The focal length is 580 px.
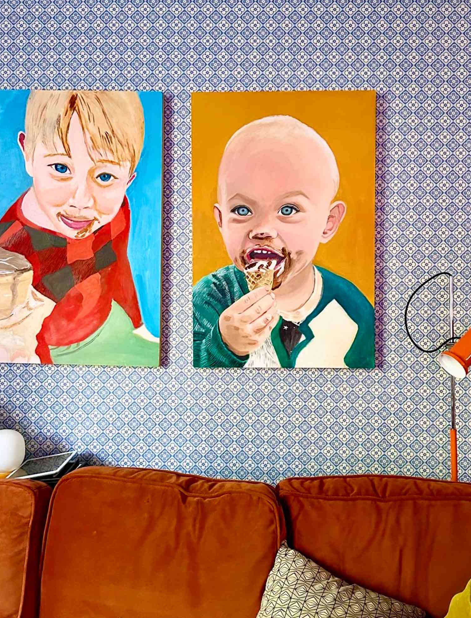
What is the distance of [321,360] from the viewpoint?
6.58 feet

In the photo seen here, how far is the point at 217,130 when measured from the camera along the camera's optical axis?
2046 millimetres

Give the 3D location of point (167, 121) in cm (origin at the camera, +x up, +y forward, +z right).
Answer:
(65, 207, -24)

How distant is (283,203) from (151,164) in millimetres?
478

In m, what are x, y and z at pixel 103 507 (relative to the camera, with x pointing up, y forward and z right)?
(-0.57, 1.63, -0.38)

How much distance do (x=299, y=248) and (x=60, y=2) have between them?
1206 millimetres

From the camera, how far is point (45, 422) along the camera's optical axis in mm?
2071

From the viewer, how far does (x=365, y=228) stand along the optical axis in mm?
2010

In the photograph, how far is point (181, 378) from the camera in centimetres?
205

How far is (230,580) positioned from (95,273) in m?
1.11

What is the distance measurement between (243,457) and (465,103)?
1434mm

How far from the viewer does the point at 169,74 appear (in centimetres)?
208

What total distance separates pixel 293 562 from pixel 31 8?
6.64 feet

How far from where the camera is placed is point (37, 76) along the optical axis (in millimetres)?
2098

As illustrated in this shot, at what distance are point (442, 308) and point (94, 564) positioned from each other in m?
1.38

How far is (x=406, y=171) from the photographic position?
6.68ft

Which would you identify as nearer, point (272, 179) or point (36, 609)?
point (36, 609)

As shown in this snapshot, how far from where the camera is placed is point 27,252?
2.06 meters

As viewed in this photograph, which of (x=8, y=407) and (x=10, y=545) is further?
(x=8, y=407)

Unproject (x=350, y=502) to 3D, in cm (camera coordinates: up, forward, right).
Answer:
(-54, 160, 32)

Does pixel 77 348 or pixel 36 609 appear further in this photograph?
pixel 77 348
